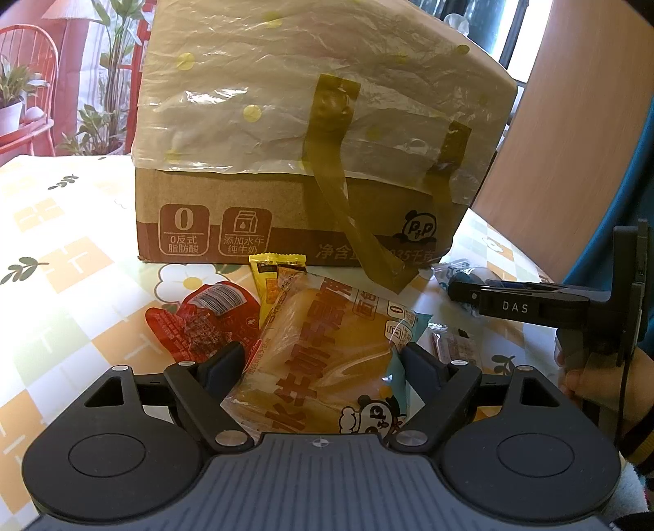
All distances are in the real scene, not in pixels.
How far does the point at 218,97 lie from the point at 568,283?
0.594 meters

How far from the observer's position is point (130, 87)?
2.966ft

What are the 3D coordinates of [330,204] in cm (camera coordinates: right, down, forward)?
(0.7, -4.6, 19.4)

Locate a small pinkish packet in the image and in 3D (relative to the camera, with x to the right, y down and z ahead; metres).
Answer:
(454, 347), at (0.110, 0.060, 0.230)

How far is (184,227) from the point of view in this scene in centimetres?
19.9

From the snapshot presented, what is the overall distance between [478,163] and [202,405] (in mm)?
281

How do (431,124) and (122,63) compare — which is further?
(122,63)

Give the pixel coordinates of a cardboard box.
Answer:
[294, 221]

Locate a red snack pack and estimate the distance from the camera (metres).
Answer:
(204, 319), 0.176 metres

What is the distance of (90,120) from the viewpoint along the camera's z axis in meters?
0.780

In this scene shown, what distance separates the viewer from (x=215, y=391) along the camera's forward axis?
0.101 metres

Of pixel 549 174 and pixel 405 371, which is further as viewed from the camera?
pixel 549 174

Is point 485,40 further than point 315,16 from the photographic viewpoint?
Yes

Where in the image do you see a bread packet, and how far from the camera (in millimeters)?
(327, 355), 127 millimeters

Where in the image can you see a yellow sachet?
(270, 282)

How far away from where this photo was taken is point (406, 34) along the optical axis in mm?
147

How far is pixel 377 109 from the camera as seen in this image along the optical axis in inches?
7.16

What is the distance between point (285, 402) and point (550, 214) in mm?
606

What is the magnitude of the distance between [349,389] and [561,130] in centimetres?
64.2

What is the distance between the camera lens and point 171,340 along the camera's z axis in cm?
15.9

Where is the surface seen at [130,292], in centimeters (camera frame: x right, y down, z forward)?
(-13.2, 1.2, 18.4)

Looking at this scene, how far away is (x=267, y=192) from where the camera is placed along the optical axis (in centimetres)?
20.1
